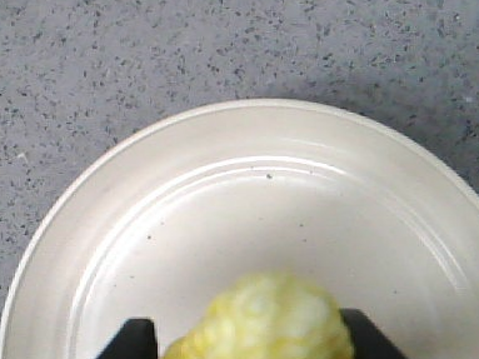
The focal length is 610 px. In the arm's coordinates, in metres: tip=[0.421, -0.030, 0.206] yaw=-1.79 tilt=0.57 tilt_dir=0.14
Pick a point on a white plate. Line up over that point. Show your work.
White plate: at (224, 192)
Spot straight below the gripper: (243, 353)
Offset right in the picture ~ -0.029 m
Offset up in the picture ~ 0.050 m
Picture right, in the arm's axes = (cos(yaw), sin(yaw)) = (cos(-1.79), sin(-1.79)) = (-0.217, -0.976)
Picture up, in the arm's axes = (-sin(yaw), cos(yaw)) = (0.976, -0.217)
Move = offset right * picture right + offset up * picture up = -0.029 * (-0.217, -0.976) + 0.050 * (0.976, -0.217) = (0.055, 0.017) m
Target = tip + move = (0.421, -0.030) + (0.055, 0.017) = (0.476, -0.013) m
Distance to move = sqrt(0.055**2 + 0.017**2) = 0.058 m
Lined up before the move (within 0.02 m)? 0.058 >= 0.02, so no
